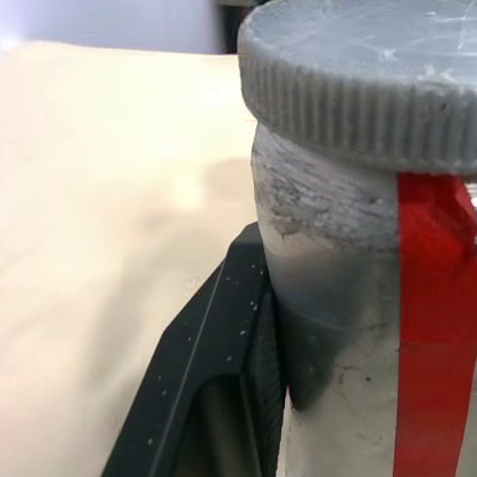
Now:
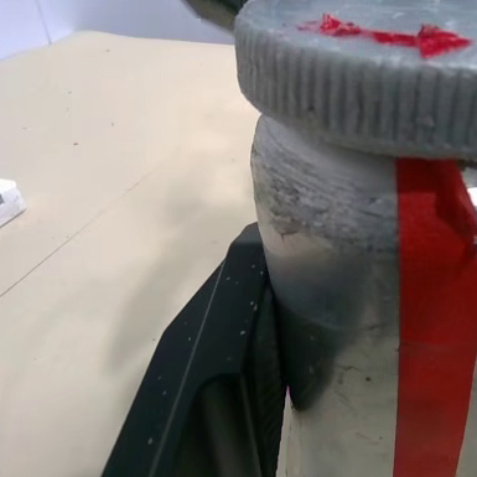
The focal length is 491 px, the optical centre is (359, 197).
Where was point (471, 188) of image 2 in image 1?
moved
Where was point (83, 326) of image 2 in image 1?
[52, 339]
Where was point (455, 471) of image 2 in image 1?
on the gripper
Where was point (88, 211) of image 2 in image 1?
[52, 224]
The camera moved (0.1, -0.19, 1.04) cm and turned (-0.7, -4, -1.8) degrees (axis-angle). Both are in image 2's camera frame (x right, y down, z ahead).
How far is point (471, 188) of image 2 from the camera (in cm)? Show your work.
Match in image 1: it moved, so can't triangulate
Estimated depth: about 5.4 cm
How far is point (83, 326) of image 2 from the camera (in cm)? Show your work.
Match in image 1: (52, 339)
Lens distortion: too large to triangulate
Estimated depth: about 27.8 cm
